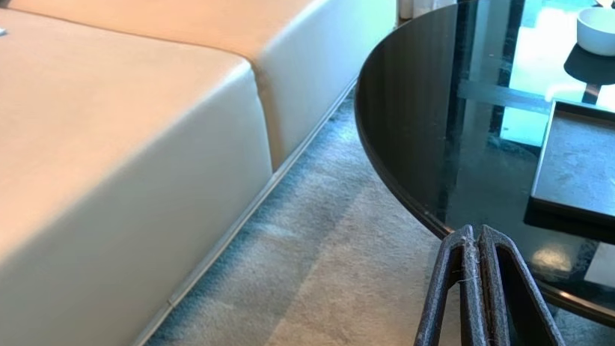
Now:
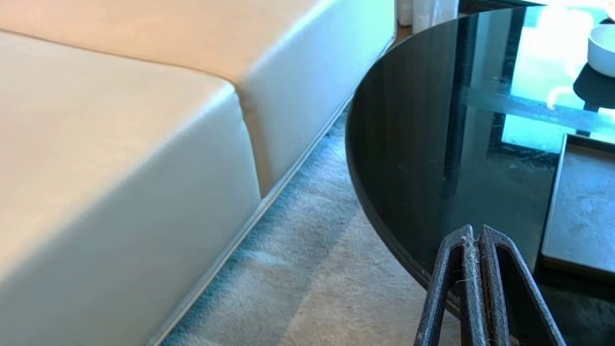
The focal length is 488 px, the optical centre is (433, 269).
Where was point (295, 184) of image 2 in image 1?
[303, 164]
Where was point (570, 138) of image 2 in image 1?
[558, 104]
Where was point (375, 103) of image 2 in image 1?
[382, 75]
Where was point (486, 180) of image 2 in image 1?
[483, 140]
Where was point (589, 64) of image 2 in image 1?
[579, 44]
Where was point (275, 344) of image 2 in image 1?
[286, 306]
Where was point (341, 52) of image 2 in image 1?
[346, 38]
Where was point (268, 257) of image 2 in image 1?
[278, 229]
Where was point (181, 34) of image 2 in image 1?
[199, 16]
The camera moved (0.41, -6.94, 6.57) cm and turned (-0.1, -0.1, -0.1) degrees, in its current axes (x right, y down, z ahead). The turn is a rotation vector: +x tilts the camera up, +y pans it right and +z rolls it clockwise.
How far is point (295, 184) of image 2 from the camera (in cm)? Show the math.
Same point in image 1: (303, 164)
Lens distortion: small
Without the rotation = (303, 164) rotated by (0.1, 0.1, 0.1) degrees = (304, 163)
Disparity in y = 163 − 184 = -21 px
Pixels from centre = 163 − 269 = -106 px
Depth = (focal length × move down − pixels from centre × move ahead) ÷ disparity = (488 × (-6.94) − (-106) × 6.57) ÷ (-21) = (-3386.72 − (-696.42)) ÷ (-21) = -2690.3 ÷ (-21) = 128.1 cm
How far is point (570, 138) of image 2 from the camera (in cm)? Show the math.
Same point in image 1: (558, 104)
Lens distortion: small
Without the rotation = (558, 104) rotated by (0.1, 0.1, 0.1) degrees = (559, 103)
Disparity in y = 103 − 138 = -35 px
Pixels from centre = 103 − 269 = -166 px
Depth = (focal length × move down − pixels from centre × move ahead) ÷ disparity = (488 × (-6.94) − (-166) × 6.57) ÷ (-35) = (-3386.72 − (-1090.62)) ÷ (-35) = -2296.1 ÷ (-35) = 65.6 cm
